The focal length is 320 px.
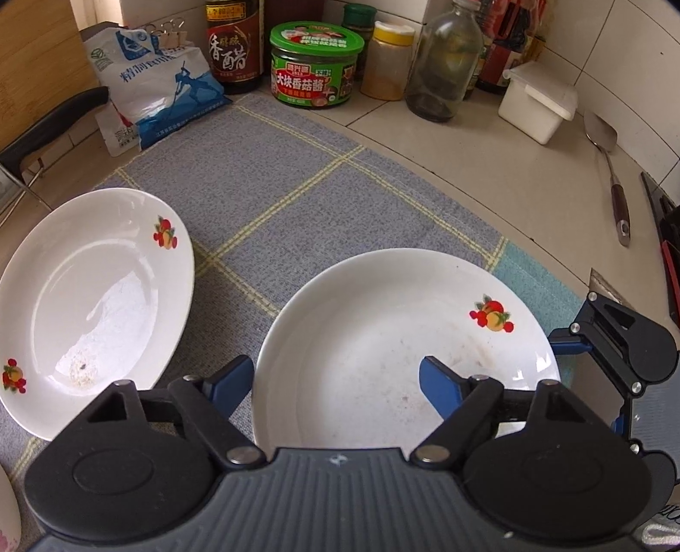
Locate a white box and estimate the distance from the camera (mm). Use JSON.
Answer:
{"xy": [535, 103], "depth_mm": 333}

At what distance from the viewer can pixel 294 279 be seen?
211mm

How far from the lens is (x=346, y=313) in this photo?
18.7 cm

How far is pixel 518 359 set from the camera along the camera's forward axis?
18.2cm

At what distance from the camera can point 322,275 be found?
0.18 m

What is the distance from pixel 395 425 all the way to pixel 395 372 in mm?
32

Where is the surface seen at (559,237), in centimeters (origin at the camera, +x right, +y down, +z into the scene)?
(22.9, -4.1, 27.5)

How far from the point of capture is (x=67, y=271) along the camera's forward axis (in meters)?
0.18

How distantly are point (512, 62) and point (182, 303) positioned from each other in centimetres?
56.2

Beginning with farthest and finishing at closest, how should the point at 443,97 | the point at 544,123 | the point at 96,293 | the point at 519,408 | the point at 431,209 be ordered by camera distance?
the point at 544,123 → the point at 443,97 → the point at 431,209 → the point at 96,293 → the point at 519,408

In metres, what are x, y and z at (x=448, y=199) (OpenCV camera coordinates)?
(0.097, -0.069, 0.271)

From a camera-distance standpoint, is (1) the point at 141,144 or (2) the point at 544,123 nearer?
(1) the point at 141,144

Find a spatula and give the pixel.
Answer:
(609, 167)

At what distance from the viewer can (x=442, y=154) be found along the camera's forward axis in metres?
0.31

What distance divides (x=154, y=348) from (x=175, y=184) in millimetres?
153

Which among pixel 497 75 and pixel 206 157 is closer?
pixel 206 157

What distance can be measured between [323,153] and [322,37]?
0.15m

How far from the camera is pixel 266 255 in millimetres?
217

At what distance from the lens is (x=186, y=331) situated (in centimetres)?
18.2

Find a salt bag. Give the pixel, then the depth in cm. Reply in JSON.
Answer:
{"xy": [156, 89], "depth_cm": 24.3}

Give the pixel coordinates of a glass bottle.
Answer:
[440, 68]
